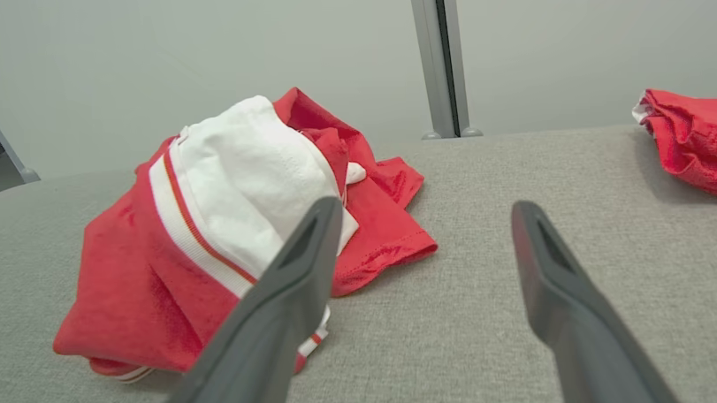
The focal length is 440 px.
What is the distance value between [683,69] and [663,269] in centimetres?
51.2

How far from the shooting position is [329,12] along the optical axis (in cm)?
66.7

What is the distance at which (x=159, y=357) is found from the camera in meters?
0.217

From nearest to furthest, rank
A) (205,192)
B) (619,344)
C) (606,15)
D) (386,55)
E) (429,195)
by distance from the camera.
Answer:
1. (619,344)
2. (205,192)
3. (429,195)
4. (606,15)
5. (386,55)

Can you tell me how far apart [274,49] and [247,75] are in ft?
0.245

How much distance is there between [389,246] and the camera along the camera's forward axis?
26.0cm

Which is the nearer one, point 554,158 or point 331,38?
point 554,158

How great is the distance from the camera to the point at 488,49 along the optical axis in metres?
0.627

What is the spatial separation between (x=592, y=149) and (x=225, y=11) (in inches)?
24.28

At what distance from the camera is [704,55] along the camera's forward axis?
0.532 m

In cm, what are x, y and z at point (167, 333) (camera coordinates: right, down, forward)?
(-8.9, 6.2, 22.0)

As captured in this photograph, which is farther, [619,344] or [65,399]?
[65,399]

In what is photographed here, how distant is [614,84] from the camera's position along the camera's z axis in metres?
0.594

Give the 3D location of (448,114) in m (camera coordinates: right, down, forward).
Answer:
(0.149, -0.147, 0.704)

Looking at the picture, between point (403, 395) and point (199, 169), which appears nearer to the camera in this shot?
point (403, 395)

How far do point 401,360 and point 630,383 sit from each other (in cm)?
16.4

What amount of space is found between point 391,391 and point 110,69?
0.872 metres

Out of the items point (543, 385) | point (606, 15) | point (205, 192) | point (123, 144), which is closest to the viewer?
point (543, 385)

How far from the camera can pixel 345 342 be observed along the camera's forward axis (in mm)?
232

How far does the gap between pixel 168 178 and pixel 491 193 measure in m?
0.210

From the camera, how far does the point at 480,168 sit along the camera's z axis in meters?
0.357

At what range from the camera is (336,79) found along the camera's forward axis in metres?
0.726

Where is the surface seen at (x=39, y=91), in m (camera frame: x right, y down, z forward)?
(-0.630, -0.221, 0.942)
